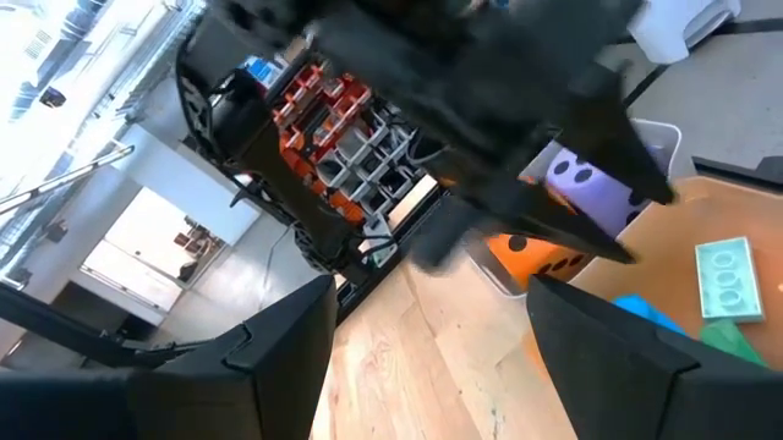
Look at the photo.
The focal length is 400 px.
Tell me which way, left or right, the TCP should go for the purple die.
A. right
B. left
A
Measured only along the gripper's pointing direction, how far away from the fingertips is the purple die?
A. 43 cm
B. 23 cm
B
